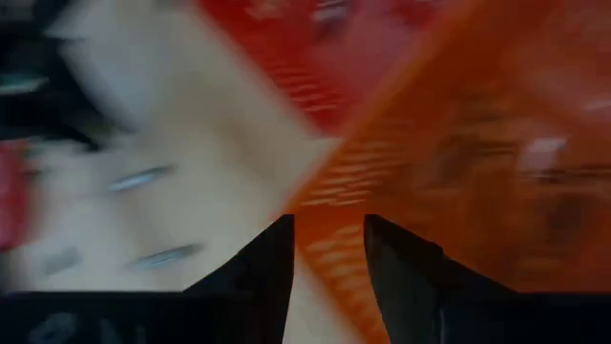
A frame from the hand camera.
**Let me know the depth of the spot at pixel (592, 156). Report lengths in centimetres. A rough figure will do.**
~12 cm

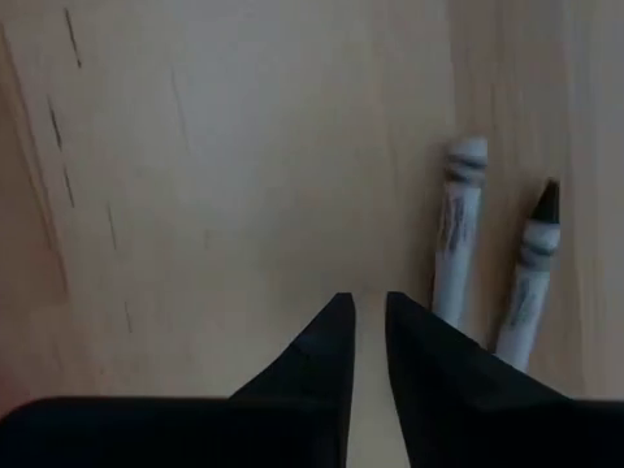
**Let me know the depth of the spot at pixel (44, 182). Report lengths in centimetres. A rough figure will do.**
~11 cm

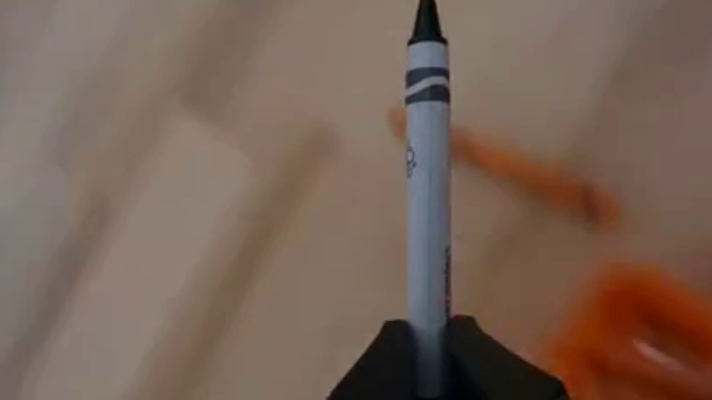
**Let me know the depth of the spot at pixel (120, 23). Report lengths in centimetres. A rough figure will do.**
~24 cm

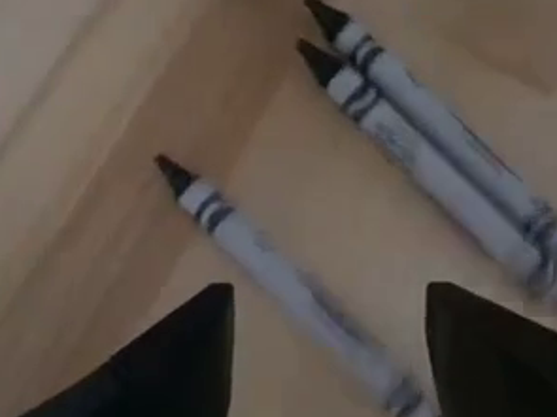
**Let me know the depth of the spot at pixel (246, 191). Report lengths in centimetres. A rough figure will do.**
~15 cm

